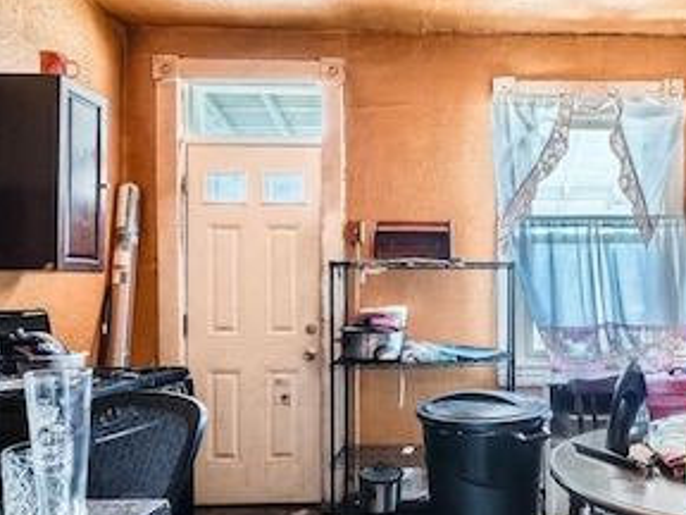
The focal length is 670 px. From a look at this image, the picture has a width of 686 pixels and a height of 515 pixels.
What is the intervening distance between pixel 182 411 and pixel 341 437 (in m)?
1.96

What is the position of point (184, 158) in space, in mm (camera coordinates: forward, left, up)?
(4034, 819, 536)

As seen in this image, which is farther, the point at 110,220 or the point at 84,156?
the point at 110,220

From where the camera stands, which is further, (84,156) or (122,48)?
(122,48)

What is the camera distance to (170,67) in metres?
4.04

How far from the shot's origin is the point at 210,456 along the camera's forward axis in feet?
12.8

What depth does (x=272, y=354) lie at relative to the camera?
3892mm

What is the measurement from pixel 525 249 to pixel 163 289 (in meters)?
1.99

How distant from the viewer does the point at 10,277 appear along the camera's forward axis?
318 cm

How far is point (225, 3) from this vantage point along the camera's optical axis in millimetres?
3697

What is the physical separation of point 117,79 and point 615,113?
2.73 meters

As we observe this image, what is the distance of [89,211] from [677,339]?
2943 millimetres

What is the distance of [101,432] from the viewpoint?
2.00 meters

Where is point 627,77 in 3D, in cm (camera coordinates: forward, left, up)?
(359, -162, 102)

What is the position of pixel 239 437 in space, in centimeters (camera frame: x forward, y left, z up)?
(389, 53, -101)

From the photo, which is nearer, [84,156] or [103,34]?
[84,156]

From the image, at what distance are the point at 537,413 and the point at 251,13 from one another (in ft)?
8.41

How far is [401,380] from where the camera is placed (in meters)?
3.75

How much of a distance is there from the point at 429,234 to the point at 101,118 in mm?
1616

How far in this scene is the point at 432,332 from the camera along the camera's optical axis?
376 centimetres

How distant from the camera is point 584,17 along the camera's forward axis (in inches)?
136
